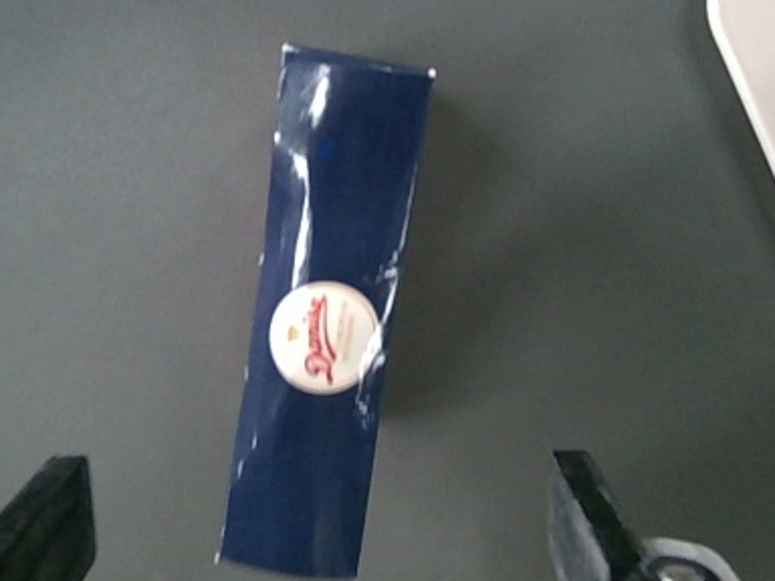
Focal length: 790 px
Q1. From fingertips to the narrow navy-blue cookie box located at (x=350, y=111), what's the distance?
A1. 8.6 cm

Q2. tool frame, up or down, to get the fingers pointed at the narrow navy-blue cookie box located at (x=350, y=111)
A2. up

